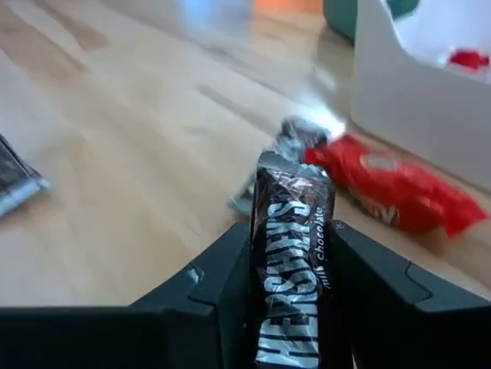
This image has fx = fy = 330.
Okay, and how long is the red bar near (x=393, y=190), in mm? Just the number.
80
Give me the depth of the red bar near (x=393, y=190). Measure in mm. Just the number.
146
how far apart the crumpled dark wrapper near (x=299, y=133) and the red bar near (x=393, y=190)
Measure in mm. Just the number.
71
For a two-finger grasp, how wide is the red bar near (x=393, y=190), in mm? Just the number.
30
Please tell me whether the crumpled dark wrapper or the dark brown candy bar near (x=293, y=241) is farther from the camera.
crumpled dark wrapper
